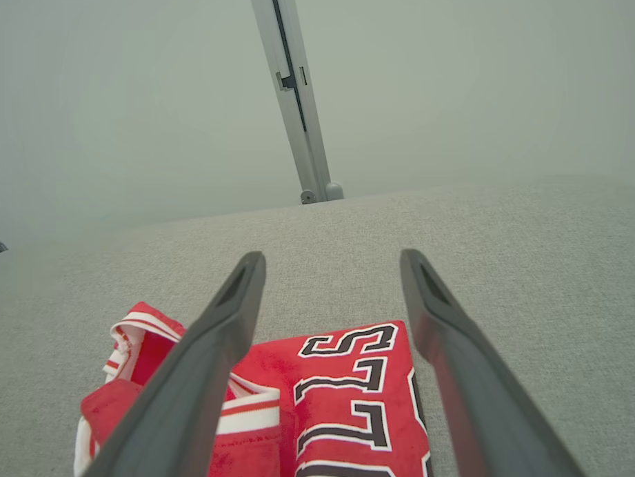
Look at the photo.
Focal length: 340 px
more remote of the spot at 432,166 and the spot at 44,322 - the spot at 432,166
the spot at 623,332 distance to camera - 23.9 cm
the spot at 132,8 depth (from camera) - 63.4 cm
